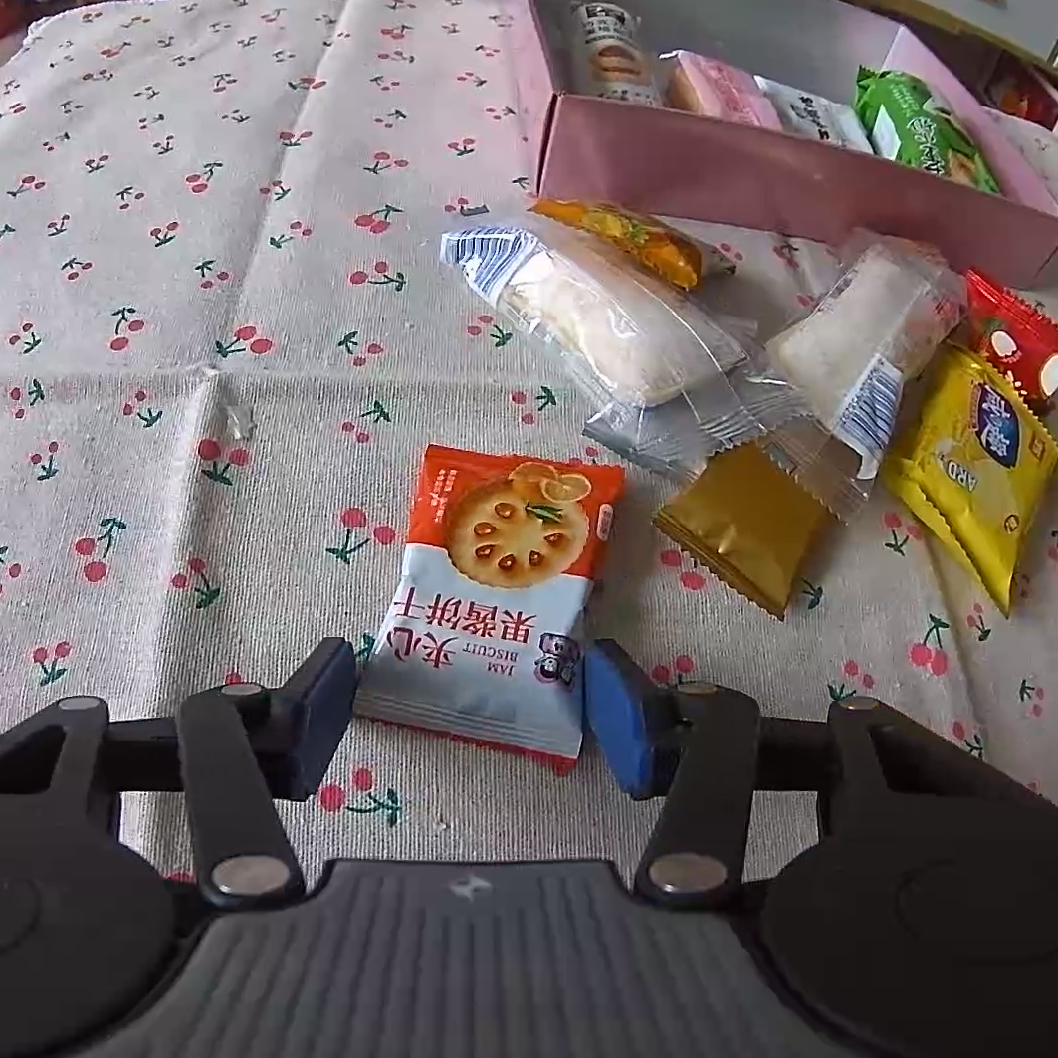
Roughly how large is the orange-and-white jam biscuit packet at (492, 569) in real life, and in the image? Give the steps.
Actual size ≈ 6.4 cm
Endpoints: (466, 740), (511, 454)
Size in the image = √((511 − 466)² + (740 − 454)²) = 290 px
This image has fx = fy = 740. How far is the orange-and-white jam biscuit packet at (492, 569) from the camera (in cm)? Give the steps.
Depth = focal length × actual size ÷ size in the image = 740 × 6.4 ÷ 290 = 16.3 cm
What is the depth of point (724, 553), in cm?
17.2
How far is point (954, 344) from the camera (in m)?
0.213
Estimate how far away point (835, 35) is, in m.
0.345
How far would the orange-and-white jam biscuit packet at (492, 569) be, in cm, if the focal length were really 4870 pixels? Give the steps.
Depth = focal length × actual size ÷ size in the image = 4870 × 6.4 ÷ 290 = 107.5 cm
